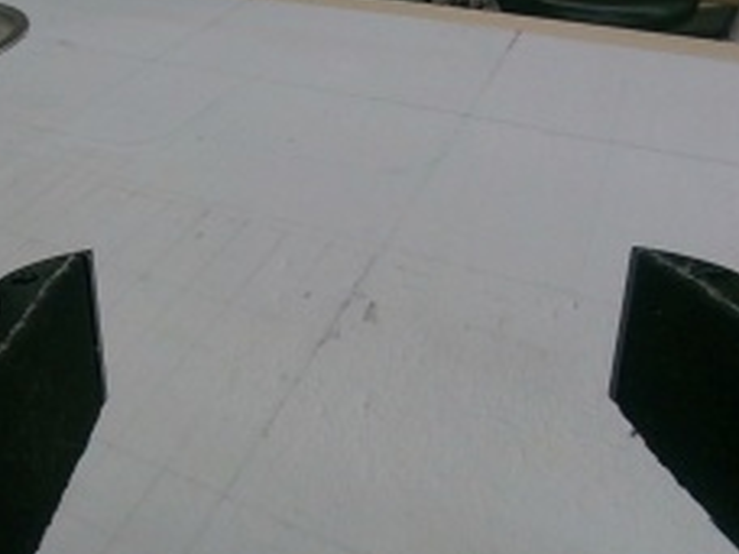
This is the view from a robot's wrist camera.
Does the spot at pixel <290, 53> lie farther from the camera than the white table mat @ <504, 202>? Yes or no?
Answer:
Yes
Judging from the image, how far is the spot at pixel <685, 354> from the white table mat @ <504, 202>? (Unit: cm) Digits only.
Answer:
23
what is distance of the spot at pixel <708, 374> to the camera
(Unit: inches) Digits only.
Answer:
4
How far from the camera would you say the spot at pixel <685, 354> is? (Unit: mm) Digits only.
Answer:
94
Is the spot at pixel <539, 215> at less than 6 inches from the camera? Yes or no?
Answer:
No
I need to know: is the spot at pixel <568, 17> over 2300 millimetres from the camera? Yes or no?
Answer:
No
